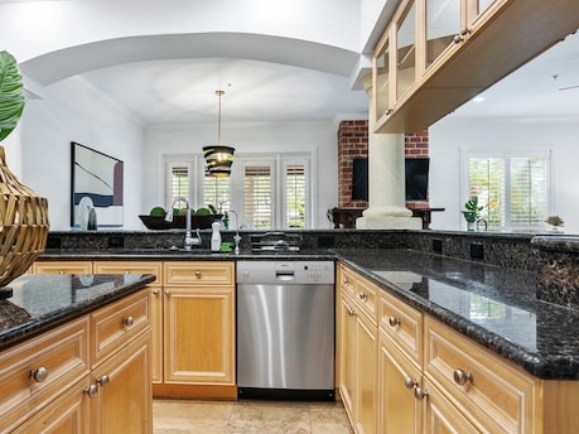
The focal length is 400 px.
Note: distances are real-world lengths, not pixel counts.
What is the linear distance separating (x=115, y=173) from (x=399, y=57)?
13.6ft

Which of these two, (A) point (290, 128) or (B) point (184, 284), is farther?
(A) point (290, 128)

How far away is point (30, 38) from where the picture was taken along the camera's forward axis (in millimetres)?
2740

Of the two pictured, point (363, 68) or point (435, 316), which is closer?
point (435, 316)

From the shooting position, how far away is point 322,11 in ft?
9.04

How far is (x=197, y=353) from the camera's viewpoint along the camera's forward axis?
2.36 meters

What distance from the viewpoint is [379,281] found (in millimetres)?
1393

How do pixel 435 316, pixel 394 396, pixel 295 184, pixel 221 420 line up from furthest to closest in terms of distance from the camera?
pixel 295 184, pixel 221 420, pixel 394 396, pixel 435 316

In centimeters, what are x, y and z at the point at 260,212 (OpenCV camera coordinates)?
(-50, -7, 654)

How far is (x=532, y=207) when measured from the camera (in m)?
6.52

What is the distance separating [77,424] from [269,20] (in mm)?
2626

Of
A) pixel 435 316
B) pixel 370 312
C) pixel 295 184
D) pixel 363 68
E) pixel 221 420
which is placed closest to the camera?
pixel 435 316

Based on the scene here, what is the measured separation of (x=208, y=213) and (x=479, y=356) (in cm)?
287

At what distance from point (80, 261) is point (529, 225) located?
6.48 m

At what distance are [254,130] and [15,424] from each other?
20.2 ft

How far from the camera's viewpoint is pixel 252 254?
8.14 ft

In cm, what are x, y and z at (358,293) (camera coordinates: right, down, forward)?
(31, 35, 184)

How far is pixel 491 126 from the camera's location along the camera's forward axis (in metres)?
6.64

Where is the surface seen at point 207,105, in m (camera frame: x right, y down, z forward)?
(-1.16, -1.56, 5.53)

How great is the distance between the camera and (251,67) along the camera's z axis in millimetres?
4237

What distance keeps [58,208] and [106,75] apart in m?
1.58

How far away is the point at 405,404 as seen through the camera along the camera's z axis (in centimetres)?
115

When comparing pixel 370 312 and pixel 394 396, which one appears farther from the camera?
pixel 370 312
